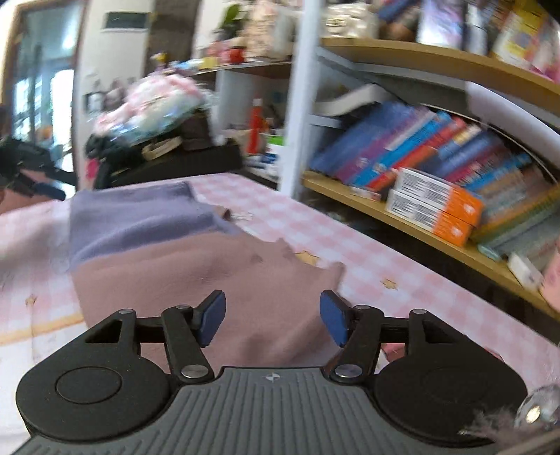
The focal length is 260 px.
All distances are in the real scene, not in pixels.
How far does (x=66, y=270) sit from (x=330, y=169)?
1.677ft

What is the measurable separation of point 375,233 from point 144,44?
273.2cm

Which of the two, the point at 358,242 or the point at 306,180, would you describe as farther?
the point at 306,180

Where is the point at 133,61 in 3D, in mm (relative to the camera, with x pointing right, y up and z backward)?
(-1341, 1674, -1882)

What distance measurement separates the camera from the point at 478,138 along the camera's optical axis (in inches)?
11.89

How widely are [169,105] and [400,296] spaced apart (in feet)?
2.05

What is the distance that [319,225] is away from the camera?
0.42 meters

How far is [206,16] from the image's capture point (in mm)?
1093

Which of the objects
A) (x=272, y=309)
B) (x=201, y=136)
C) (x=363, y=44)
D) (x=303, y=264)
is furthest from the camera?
(x=201, y=136)

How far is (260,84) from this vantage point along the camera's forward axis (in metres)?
0.83

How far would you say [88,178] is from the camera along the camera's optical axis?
2.01 meters

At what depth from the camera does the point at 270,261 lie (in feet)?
0.94

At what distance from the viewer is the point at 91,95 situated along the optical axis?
1770 mm

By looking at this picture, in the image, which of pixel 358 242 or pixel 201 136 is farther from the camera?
pixel 201 136

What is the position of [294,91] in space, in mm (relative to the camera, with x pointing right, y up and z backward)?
(45, 276, -455)

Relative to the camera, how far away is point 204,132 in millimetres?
606

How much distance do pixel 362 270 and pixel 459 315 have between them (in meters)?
0.14

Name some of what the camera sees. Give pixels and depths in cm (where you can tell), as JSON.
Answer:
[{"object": "pink-checked counter", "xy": [403, 280], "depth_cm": 30.2}, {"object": "folded garment", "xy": [196, 266]}, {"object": "bookshelf", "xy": [408, 231], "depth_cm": 37.4}]
